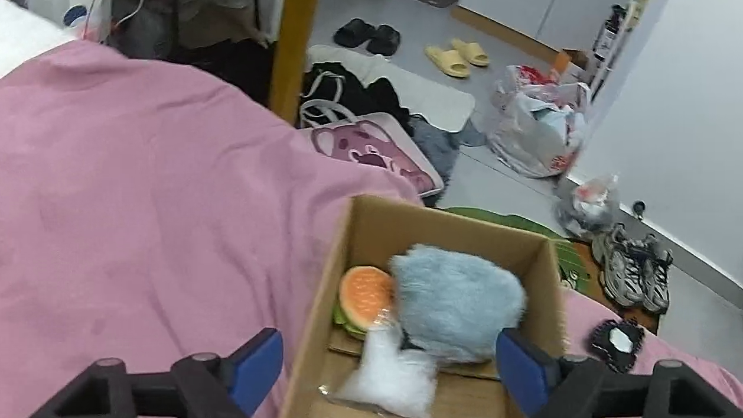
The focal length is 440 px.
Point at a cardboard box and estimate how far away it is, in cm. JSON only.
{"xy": [378, 229], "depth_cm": 33.2}
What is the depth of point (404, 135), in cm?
117.8
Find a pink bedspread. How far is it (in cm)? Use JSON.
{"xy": [113, 206], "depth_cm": 34.7}
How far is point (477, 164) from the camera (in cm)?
135.5
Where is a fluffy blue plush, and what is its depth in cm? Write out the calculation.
Pixel: (457, 301)
Edge pixels: (396, 294), (519, 321)
Size in the image = sqrt((519 - 396)^2 + (321 - 294)^2) = 126 px
Real size: about 8.8 cm
Distance from the camera = focal length * real size / size in the image = 440 * 8.8 / 126 = 30.7 cm
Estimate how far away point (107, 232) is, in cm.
32.9
